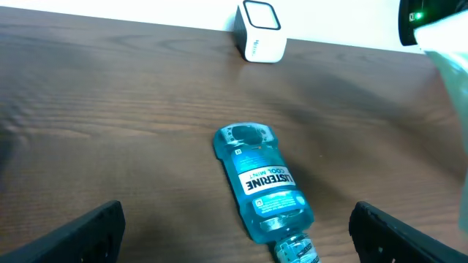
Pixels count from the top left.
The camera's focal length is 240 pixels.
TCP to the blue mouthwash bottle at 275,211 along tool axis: 8.7 centimeters
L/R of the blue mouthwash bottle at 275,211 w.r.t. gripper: right
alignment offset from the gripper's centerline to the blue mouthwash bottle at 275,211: right 3.6 centimeters, down 8.4 centimeters
